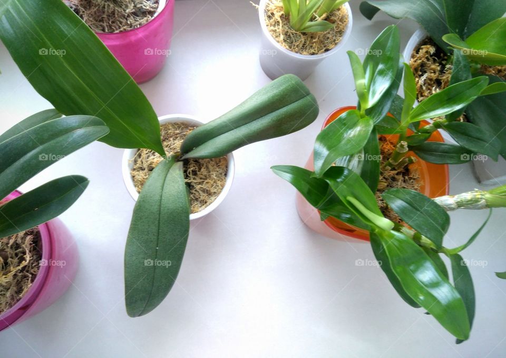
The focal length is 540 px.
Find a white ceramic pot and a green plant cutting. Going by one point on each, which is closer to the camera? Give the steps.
White ceramic pot: pixel (190, 122), depth ~ 59.3 cm
Green plant cutting: pixel (414, 207), depth ~ 48.8 cm
Depths: 48.8 < 59.3
Closer: green plant cutting
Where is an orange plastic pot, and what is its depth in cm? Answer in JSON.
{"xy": [346, 230], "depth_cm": 56.3}
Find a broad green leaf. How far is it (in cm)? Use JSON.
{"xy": [156, 239], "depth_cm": 48.9}
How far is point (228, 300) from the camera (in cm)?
64.1
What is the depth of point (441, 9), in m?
0.59
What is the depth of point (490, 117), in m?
0.58
